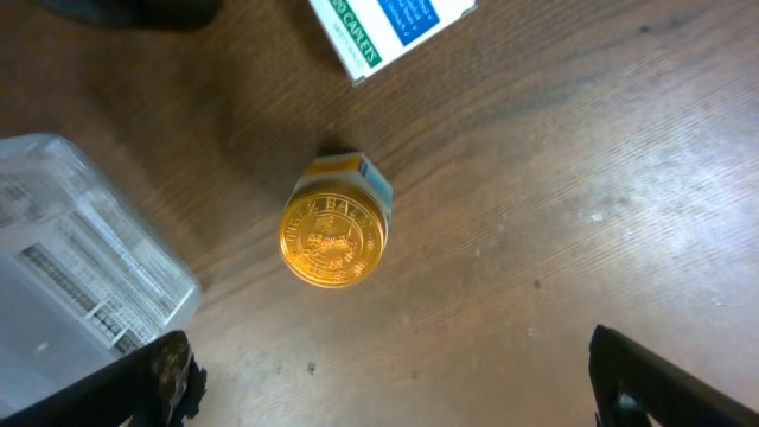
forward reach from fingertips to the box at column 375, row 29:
2.8 inches
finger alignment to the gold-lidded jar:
0.5 inches left and 0.7 inches up
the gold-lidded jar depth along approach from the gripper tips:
2.0 inches
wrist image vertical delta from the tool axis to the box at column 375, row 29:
2.9 inches up
